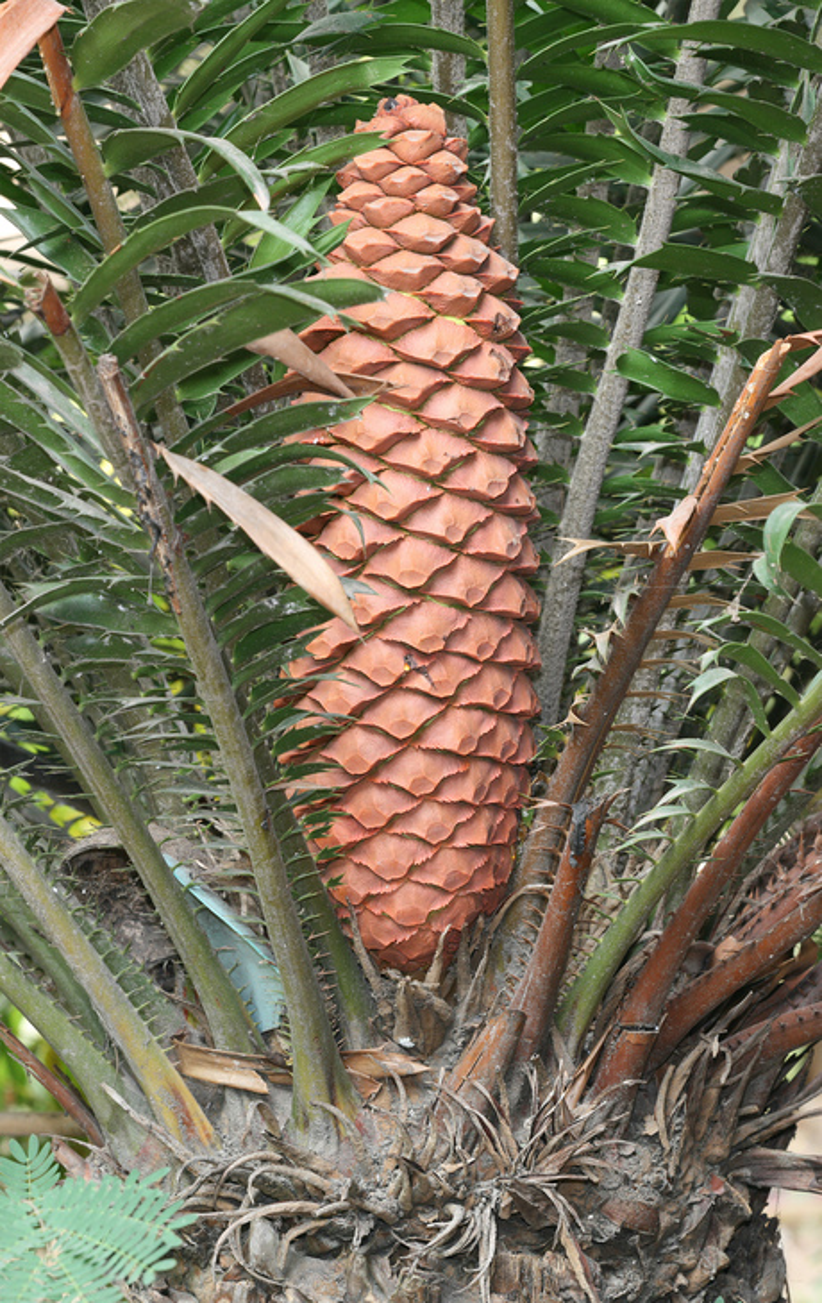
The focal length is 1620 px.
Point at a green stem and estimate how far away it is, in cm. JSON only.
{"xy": [245, 790], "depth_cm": 73.9}
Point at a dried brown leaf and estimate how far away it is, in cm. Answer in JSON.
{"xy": [267, 533], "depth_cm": 59.6}
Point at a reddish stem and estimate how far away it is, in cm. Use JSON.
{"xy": [558, 932], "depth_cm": 80.9}
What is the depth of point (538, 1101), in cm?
85.2
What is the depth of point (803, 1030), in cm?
88.4
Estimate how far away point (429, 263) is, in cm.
80.1
